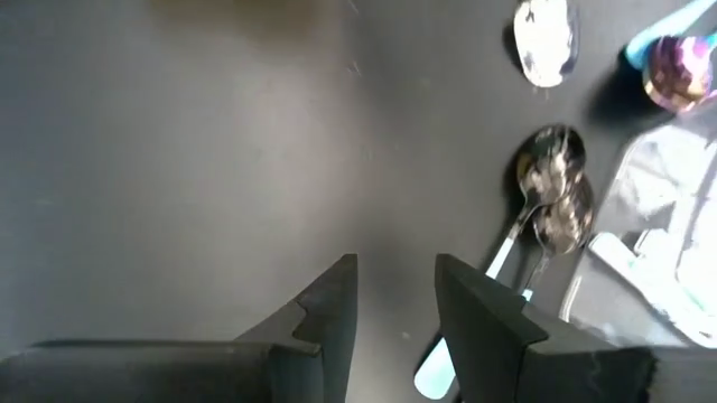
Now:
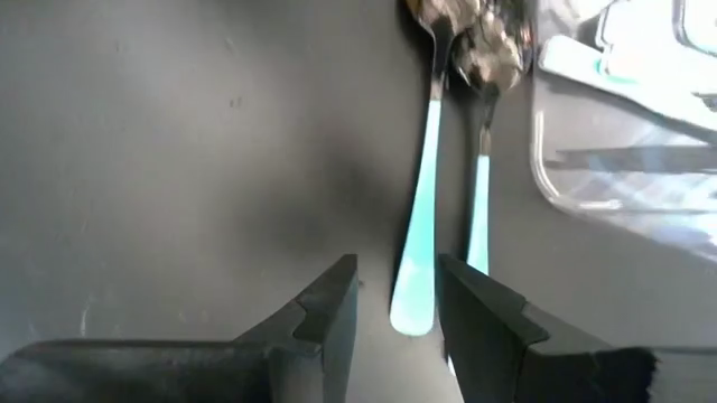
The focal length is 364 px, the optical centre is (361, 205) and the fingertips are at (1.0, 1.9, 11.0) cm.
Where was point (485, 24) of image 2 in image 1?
[562, 204]
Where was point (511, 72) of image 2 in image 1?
[569, 242]
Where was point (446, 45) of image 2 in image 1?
[532, 207]
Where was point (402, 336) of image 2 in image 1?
[423, 396]
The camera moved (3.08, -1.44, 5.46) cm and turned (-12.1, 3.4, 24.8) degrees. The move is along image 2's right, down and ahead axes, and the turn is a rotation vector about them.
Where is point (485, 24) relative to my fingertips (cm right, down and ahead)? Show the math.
Same point in image 1: (562, 204)
Lens distortion: small
Corrected for the turn = (562, 204) rotated by (12.1, -3.4, -24.8) degrees = (508, 47)
Disparity in x = 508 − 485 = 23 px
Pixels from centre = 508 − 361 = 147 px
Depth = (focal length × move right − pixels from centre × move ahead) / disparity = (364 × 3.08 − 147 × 5.46) / 23 = (1121.12 − 802.62) / 23 = 318.5 / 23 = 13.8 cm
Right of the camera = (x − centre x) × depth / focal length = (485 − 361) × 13.8 / 364 = 4.7 cm
Down from the camera = (y − centre y) × depth / focal length = (24 − 205) × 13.8 / 364 = -6.9 cm
From the fingertips = (right, down, depth) − fingertips = (4.7, -6.9, 13.8) − (1.0, 1.9, 11.0) = (3.7, -8.8, 2.8) cm
Is that point where the fingertips would close? no
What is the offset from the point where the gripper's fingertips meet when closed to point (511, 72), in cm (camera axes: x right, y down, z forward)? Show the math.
Same point in image 1: (569, 242)
Lens distortion: small, but there's too little parallax to triangulate reliably
Estimated depth ≈ 13.3 cm
Right of the camera = (x − centre x) × depth / focal length = (511 − 361) × 13.3 / 364 = 5.5 cm
Down from the camera = (y − centre y) × depth / focal length = (72 − 205) × 13.3 / 364 = -4.9 cm
From the fingertips = (right, down, depth) − fingertips = (5.5, -4.9, 13.3) − (1.0, 1.9, 11.0) = (4.5, -6.8, 2.3) cm
Is that point where the fingertips would close? no
